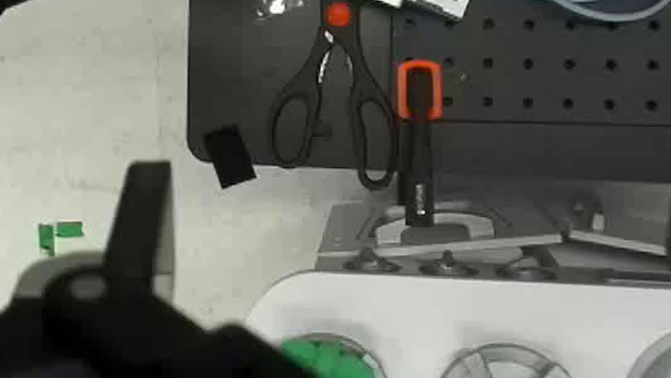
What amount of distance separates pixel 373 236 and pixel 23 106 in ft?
2.170

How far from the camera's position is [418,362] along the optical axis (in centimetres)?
91.9

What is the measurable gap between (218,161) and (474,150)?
0.563 feet

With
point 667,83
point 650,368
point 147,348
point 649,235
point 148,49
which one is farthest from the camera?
point 148,49

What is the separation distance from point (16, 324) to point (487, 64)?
0.511 metres

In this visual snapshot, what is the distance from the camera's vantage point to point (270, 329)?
0.927 m

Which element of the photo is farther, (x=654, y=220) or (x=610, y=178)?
(x=654, y=220)

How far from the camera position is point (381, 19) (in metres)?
0.604

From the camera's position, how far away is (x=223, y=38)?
0.626m

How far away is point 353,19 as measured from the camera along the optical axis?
605 millimetres

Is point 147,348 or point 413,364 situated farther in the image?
point 413,364

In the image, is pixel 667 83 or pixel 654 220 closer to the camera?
pixel 667 83

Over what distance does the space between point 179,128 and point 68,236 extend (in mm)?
247

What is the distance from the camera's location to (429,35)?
59.8cm

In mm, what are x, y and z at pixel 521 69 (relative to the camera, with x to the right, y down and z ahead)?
(118, -77, 596)

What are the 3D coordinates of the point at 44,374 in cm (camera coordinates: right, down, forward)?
(-3.5, 2.2, 11.1)

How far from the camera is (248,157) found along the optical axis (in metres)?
0.633

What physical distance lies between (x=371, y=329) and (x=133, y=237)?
2.635ft

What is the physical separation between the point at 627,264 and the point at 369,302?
0.861 feet

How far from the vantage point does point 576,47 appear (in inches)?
23.25

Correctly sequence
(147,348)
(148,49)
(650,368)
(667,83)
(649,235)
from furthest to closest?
(148,49) → (649,235) → (650,368) → (667,83) → (147,348)

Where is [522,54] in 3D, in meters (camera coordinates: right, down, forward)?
(0.119, -0.087, 0.594)

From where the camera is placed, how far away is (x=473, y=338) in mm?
912
